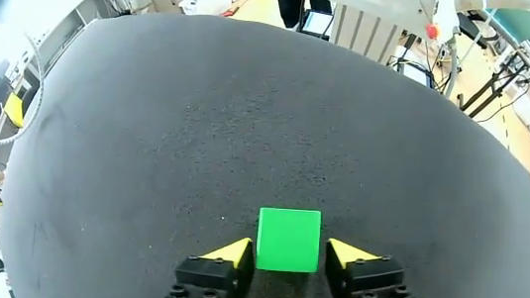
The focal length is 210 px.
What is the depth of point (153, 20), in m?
0.21
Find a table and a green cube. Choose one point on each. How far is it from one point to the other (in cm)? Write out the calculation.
Table: at (261, 119), depth ≈ 15.1 cm
Green cube: at (289, 240), depth ≈ 9.5 cm
Gap across the image ≈ 7.2 cm
Depth gap = 15.1 - 9.5 = 5.6 cm
Total distance = √(gap across the image² + depth gap²) = √(7.2² + 5.6²) = 9.1 cm
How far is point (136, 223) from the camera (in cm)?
12.0
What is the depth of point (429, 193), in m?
0.13
